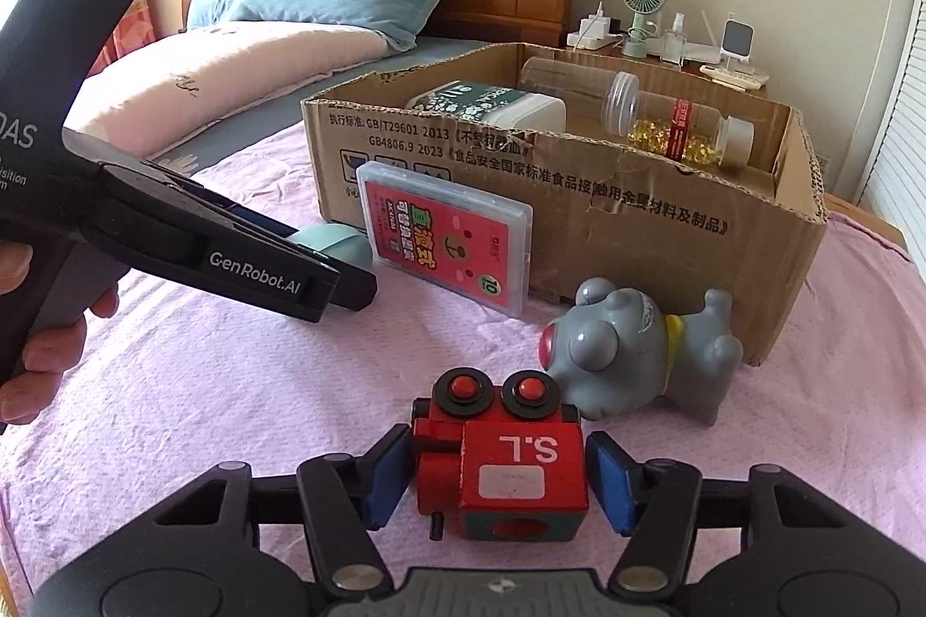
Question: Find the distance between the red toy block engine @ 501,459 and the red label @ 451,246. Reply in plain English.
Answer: 4.5 inches

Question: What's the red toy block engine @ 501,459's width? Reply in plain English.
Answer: Close to 1.8 inches.

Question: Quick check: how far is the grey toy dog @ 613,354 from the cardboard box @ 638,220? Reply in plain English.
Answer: About 2.2 inches apart.

